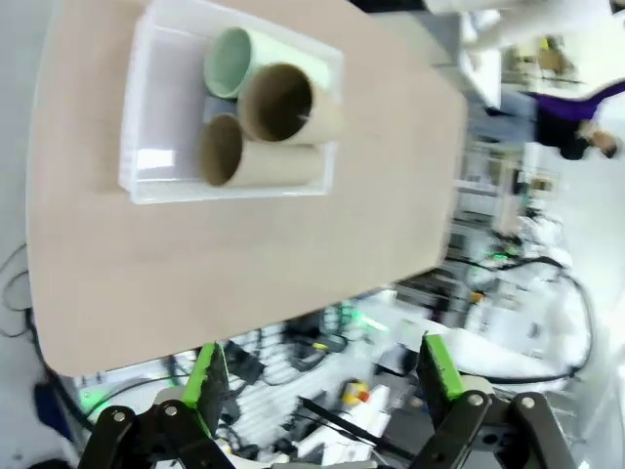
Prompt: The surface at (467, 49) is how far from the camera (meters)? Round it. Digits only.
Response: 0.98

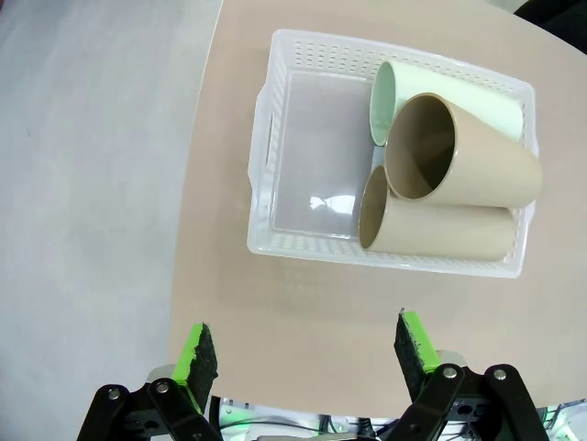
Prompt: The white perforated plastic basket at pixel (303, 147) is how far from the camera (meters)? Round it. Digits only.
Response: 0.36

